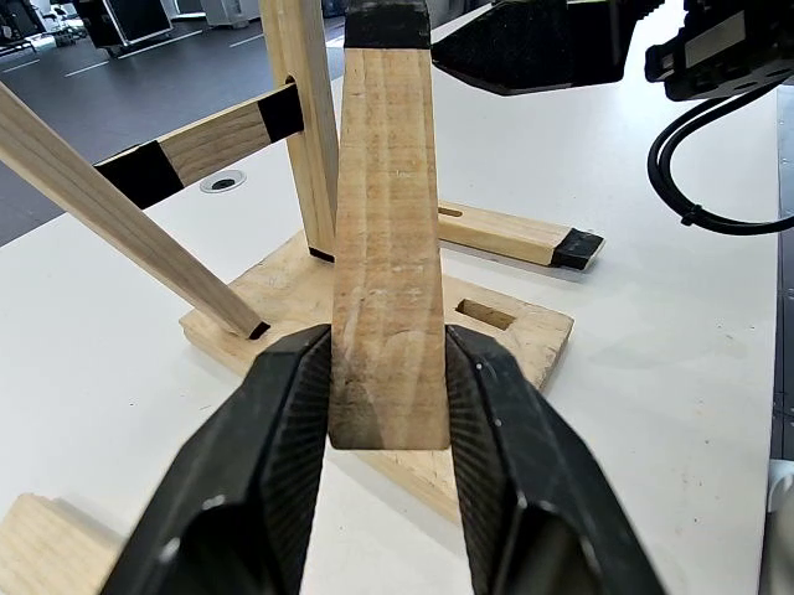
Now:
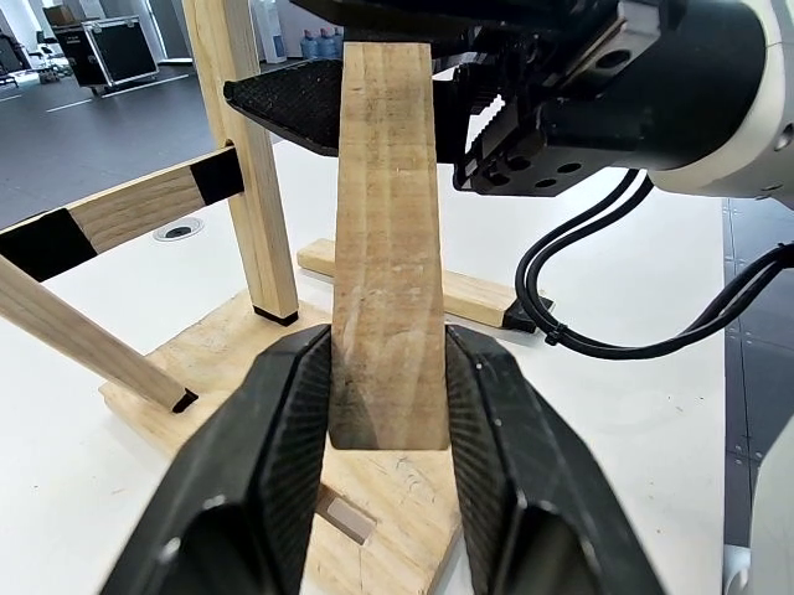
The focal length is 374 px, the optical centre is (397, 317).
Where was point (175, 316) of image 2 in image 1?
[233, 261]
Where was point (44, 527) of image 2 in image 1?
[144, 438]
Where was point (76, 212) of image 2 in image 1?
[165, 145]
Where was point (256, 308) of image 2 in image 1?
[311, 249]
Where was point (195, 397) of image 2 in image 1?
[267, 326]
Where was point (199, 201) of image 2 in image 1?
[265, 138]
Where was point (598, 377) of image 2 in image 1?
[647, 309]
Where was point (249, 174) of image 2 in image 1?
[310, 111]
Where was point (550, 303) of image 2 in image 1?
[600, 239]
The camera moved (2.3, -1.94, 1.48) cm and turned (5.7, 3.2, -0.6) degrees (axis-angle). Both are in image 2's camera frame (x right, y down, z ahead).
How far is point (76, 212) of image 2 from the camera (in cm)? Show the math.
In image 1: (165, 145)
Lens distortion: small
Corrected for the turn = (165, 145) rotated by (-5.7, -3.2, 0.6) degrees = (147, 180)
Disparity in x = 147 - 76 = 71 px
Pixels from centre = 147 - 397 = -250 px
Depth = (focal length · move right - pixels from centre · move ahead) / disparity = (374 · 2.3 - (-250) · 1.48) / 71 = (860.2 - (-370)) / 71 = 1230.2 / 71 = 17.3 cm
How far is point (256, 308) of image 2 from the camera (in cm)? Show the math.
In image 1: (311, 249)
Lens distortion: small
Corrected for the turn = (311, 249) rotated by (-5.7, -3.2, 0.6) degrees = (291, 285)
Disparity in x = 291 - 256 = 35 px
Pixels from centre = 291 - 397 = -106 px
Depth = (focal length · move right - pixels from centre · move ahead) / disparity = (374 · 2.3 - (-106) · 1.48) / 35 = (860.2 - (-156.88)) / 35 = 1017.08 / 35 = 29.1 cm
